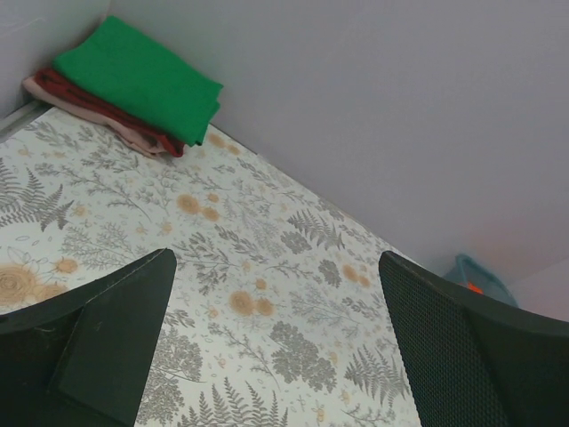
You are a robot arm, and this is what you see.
### Give the depth of point <127, 19> relative to the camera.
0.645 m

### Point <508, 201> is how far from the camera?
0.812 m

### Say the depth of point <509, 85>.
0.646 m

### I'm checking: point <552, 115> further than 0.3 m from the camera?
Yes

### Depth estimate for point <388, 350>, please.
0.644 m

### Does point <36, 161> lie beyond 0.2 m of the camera?
Yes

### How far off is point <160, 278> from whoever took this picture?
0.135 m

